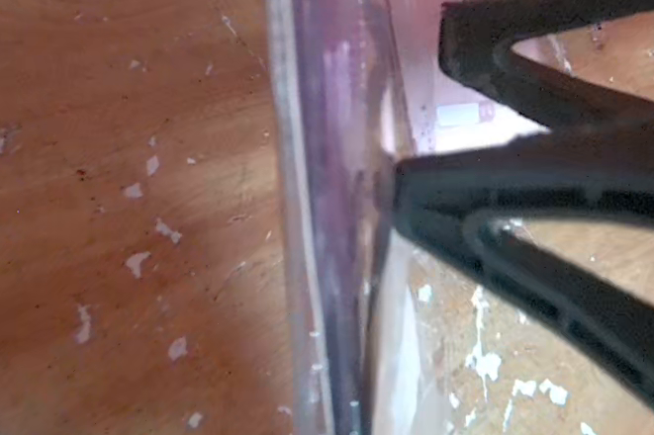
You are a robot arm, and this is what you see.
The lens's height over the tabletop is 6 in.
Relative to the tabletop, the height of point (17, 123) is 0 in.
